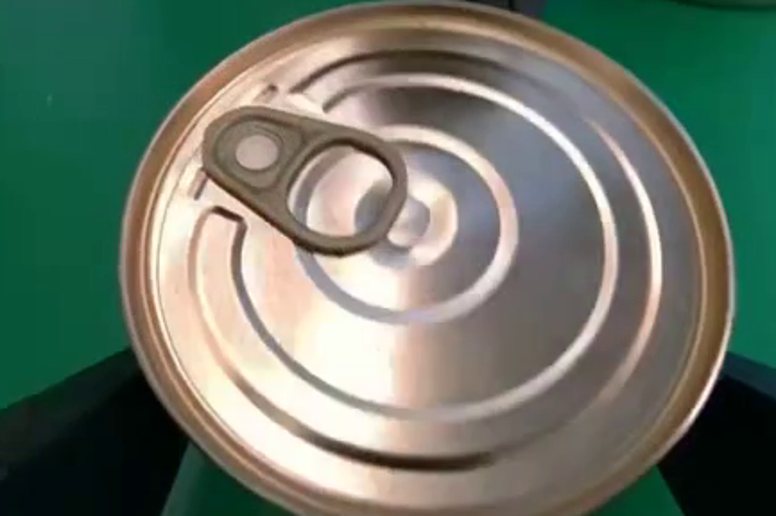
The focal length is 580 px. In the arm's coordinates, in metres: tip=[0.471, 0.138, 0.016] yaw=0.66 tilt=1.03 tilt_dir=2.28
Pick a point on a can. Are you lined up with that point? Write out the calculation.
Can: pixel (425, 280)
Going straight down, the gripper lands at: (412, 344)
Error right in the picture ≈ 0.001 m
Error up in the picture ≈ -0.003 m
Picture right, in the arm's axes = (cos(yaw), sin(yaw)) = (cos(0.66), sin(0.66)) = (0.790, 0.613)
Picture up, in the arm's axes = (-sin(yaw), cos(yaw)) = (-0.613, 0.790)
Move = error right · picture right + error up · picture up = 0.001 · (0.790, 0.613) + (-0.003) · (-0.613, 0.790) = (0.003, -0.002) m
Goal = tip + move = (0.471, 0.138) + (0.003, -0.002) = (0.474, 0.136) m
Distance to move = √(0.003² + (-0.002)²) = 0.004 m
Lined up (within 0.02 m)? 0.004 < 0.02, so yes
